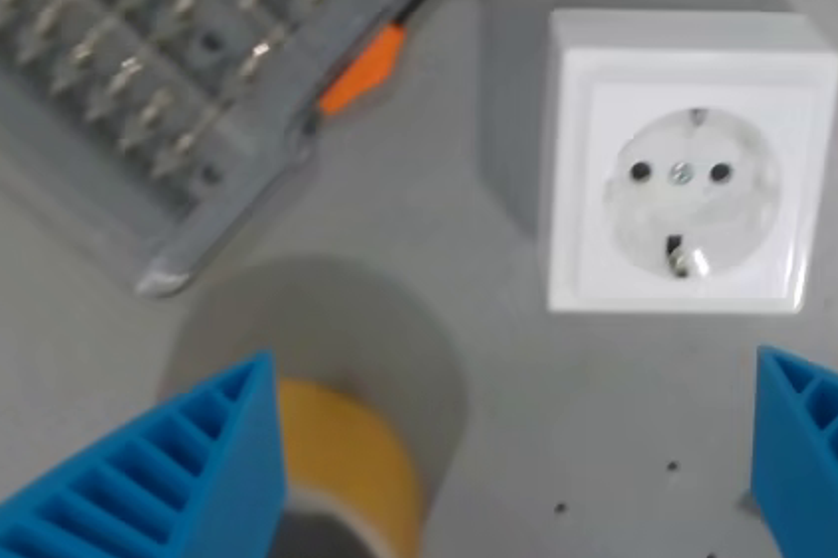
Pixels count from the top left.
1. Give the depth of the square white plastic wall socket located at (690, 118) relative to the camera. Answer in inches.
10.9
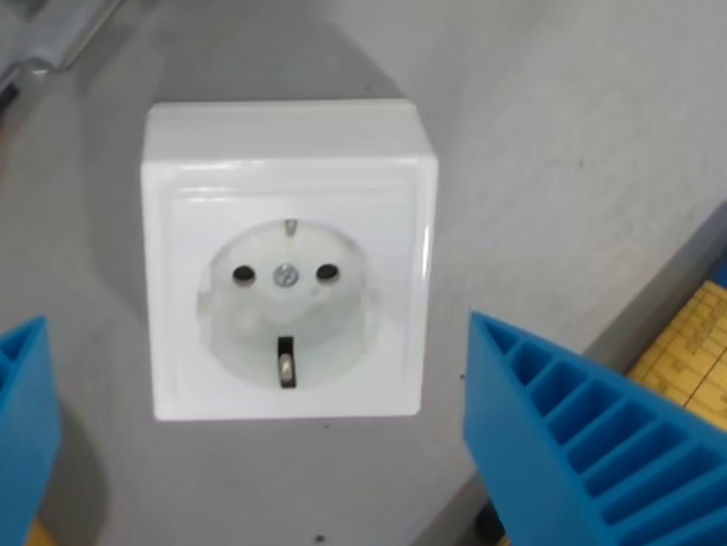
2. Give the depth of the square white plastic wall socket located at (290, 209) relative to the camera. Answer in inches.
8.4
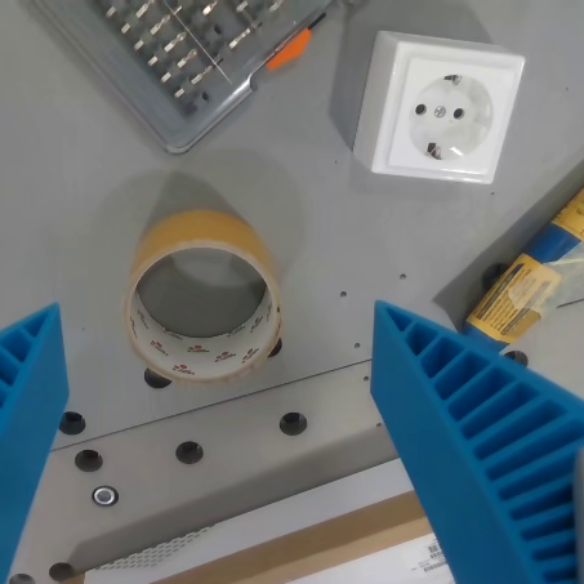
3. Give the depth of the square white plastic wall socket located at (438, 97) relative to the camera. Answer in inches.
15.0
